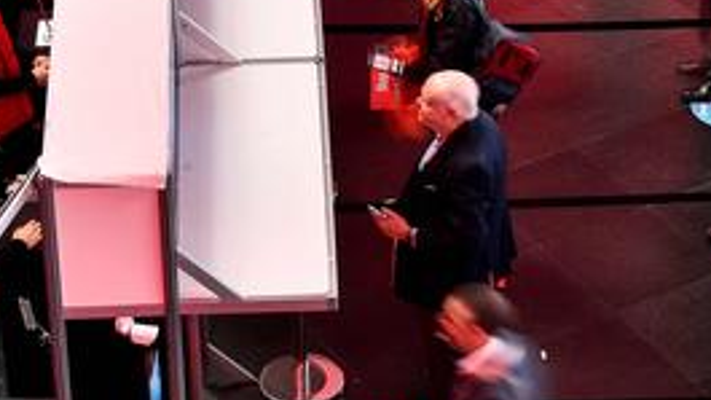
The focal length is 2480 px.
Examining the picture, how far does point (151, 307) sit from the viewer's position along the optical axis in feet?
22.1

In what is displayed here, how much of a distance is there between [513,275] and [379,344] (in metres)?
0.75

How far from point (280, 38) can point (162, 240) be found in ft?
5.90

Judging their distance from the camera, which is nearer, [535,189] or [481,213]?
[481,213]

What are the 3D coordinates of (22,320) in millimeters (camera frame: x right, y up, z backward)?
(-1270, -461, -9601)

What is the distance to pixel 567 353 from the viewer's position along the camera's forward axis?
10565 millimetres

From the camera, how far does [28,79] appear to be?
10653 mm

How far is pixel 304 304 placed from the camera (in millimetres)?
7245

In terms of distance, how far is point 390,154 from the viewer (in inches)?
466

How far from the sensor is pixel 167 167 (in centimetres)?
655

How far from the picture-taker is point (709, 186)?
11.5 m

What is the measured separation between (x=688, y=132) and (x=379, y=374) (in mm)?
2261

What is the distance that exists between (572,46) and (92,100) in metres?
6.00

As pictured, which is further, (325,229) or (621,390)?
(621,390)

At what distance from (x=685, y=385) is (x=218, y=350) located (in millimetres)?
1984

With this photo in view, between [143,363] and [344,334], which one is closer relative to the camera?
[143,363]

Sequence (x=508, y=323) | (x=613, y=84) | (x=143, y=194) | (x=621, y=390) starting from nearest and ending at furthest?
1. (x=143, y=194)
2. (x=508, y=323)
3. (x=621, y=390)
4. (x=613, y=84)

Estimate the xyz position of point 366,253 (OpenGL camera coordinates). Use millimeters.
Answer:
(49, -243, -11252)

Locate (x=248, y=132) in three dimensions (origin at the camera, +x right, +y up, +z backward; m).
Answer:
(-0.34, 0.21, -7.87)

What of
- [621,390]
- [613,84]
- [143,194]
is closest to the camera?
[143,194]

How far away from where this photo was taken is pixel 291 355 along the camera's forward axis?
1061cm

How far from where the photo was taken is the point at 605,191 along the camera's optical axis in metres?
11.5

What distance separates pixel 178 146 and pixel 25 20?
12.7 ft
